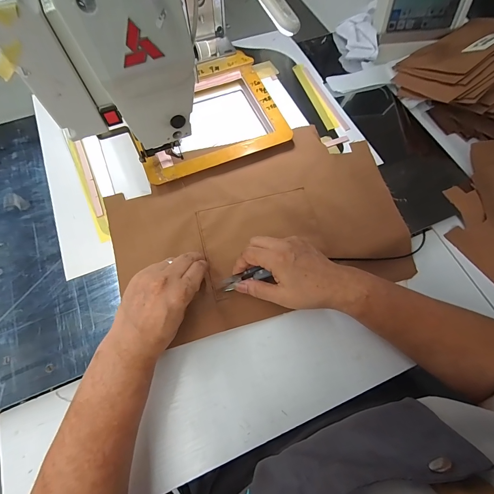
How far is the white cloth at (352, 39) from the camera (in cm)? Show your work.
Opposite edges: (345, 20), (361, 69)
True span: about 10.4 cm
Span in pixels = sqrt((361 - 345)^2 + (69 - 20)^2) = 52 px
Focal length: about 280 px
Depth = focal length * true span / span in pixels = 280 * 10.4 / 52 = 56.0 cm
